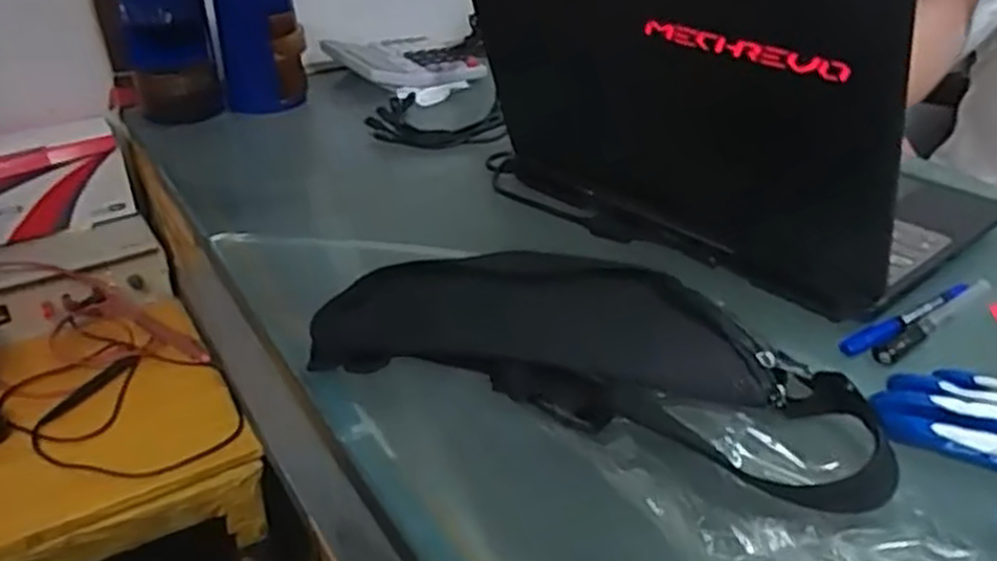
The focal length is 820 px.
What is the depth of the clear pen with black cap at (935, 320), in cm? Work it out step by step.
Edges: (875, 361), (989, 284)
Actual size across the line of sight: about 9.4 cm
Size in pixels = sqrt((989 - 875)^2 + (361 - 284)^2) = 138 px
Depth = focal length * actual size / size in pixels = 820 * 9.4 / 138 = 55.9 cm
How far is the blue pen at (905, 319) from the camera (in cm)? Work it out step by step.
Edges: (839, 349), (966, 290)
Actual size across the line of sight: about 9.6 cm
Size in pixels = sqrt((966 - 839)^2 + (349 - 290)^2) = 140 px
Depth = focal length * actual size / size in pixels = 820 * 9.6 / 140 = 56.2 cm
